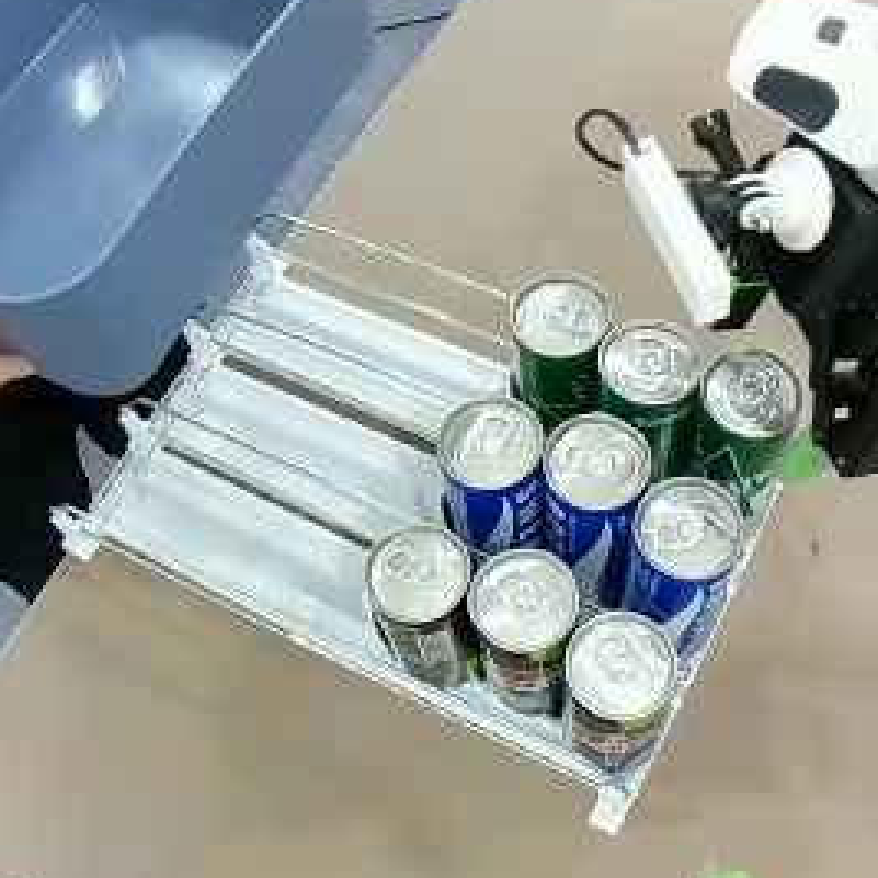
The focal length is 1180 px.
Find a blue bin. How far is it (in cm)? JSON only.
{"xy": [103, 93], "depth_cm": 60.5}
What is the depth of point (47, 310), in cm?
45.2
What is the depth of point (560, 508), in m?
0.559
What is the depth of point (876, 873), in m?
0.587
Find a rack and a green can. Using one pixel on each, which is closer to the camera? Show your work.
Rack: pixel (284, 455), depth ≈ 73.2 cm
Green can: pixel (649, 366), depth ≈ 56.8 cm
Compare the depths: 56.8 < 73.2
Closer: green can
